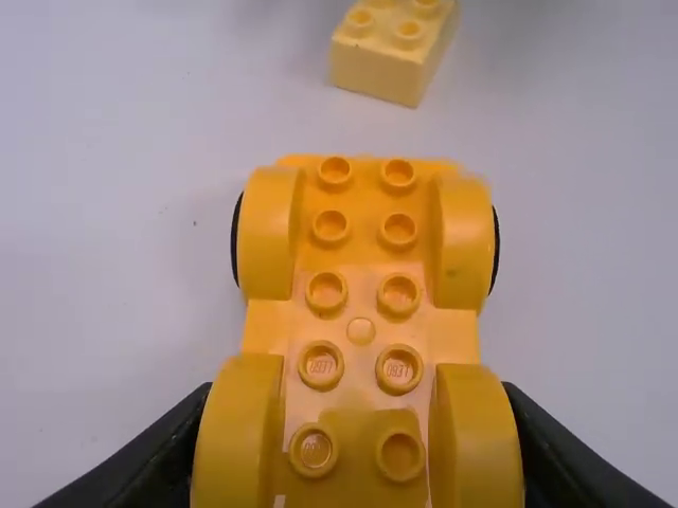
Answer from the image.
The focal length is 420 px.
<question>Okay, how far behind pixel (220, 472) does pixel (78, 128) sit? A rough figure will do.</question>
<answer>0.08 meters</answer>
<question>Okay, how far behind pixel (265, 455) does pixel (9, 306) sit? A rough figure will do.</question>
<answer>0.05 meters</answer>
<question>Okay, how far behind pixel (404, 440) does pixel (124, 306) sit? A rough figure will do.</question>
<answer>0.04 meters</answer>
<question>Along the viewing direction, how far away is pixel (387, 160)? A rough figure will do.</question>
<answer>0.11 meters</answer>
